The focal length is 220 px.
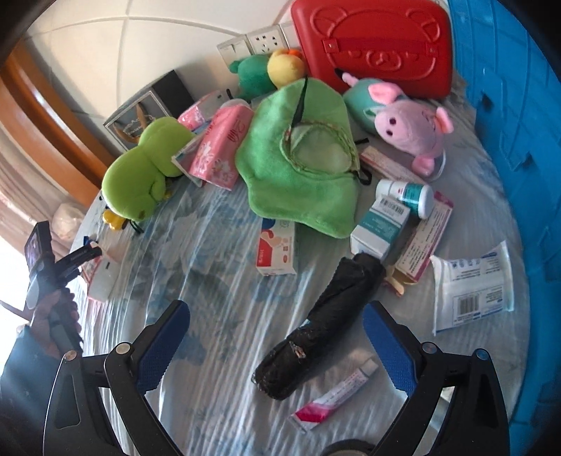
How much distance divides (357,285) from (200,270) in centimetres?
18.8

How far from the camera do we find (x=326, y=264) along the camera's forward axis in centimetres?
21.4

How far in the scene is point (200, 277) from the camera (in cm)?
25.8

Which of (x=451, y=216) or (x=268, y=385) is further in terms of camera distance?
(x=451, y=216)

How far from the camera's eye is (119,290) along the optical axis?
300 millimetres

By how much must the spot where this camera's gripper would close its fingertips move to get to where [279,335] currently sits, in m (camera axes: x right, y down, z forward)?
(0.002, 0.057, 0.066)

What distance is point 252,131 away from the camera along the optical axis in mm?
250

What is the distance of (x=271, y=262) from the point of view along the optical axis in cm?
21.2

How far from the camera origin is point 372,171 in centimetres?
23.9

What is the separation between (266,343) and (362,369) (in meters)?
0.095

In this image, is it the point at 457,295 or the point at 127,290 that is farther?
the point at 127,290

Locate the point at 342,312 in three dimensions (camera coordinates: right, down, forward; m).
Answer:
(0.053, 0.059, 0.163)

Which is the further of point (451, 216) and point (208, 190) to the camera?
point (208, 190)

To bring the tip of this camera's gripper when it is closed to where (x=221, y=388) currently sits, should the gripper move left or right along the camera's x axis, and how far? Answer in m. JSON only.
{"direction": "left", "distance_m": 0.059}

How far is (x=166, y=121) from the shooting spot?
0.310 m

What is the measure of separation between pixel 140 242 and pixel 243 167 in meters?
0.233

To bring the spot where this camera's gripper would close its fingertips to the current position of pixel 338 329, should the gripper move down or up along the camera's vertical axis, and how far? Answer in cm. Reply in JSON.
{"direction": "down", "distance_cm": 3.6}

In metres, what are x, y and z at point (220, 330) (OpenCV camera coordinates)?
(-0.061, 0.099, 0.217)

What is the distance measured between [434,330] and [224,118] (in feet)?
1.128

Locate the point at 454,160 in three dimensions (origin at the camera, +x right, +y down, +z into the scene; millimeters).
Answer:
(252, -111, 211)

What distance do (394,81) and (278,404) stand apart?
19.62 inches

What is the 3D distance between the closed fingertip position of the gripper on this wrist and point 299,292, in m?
0.085

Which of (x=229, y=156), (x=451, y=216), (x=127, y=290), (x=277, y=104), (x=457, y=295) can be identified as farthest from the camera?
(x=127, y=290)

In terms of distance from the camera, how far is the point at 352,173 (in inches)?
8.87

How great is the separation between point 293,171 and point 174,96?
1.514ft

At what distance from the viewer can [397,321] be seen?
0.164 meters

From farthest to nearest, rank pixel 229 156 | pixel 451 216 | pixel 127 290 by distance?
pixel 127 290, pixel 229 156, pixel 451 216
